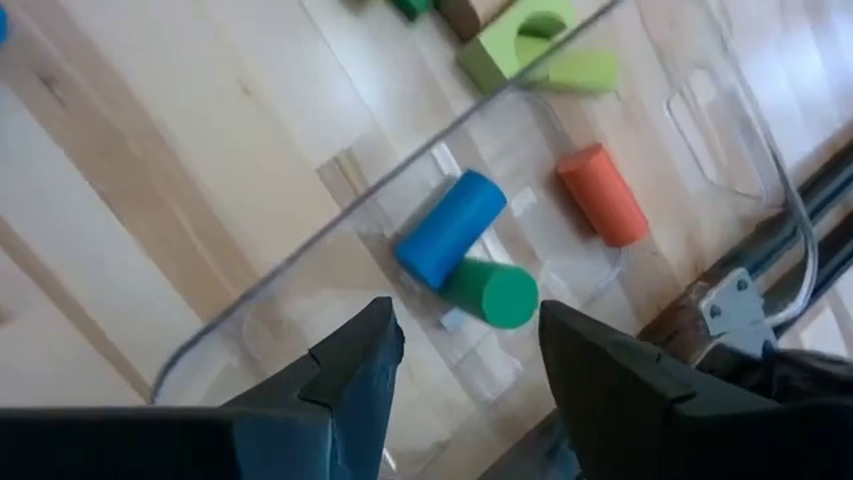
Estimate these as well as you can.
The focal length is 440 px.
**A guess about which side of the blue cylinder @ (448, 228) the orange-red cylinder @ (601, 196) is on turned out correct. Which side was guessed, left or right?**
right

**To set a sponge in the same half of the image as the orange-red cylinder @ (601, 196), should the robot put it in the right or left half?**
right

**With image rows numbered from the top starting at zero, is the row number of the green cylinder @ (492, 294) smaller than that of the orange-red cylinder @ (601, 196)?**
no

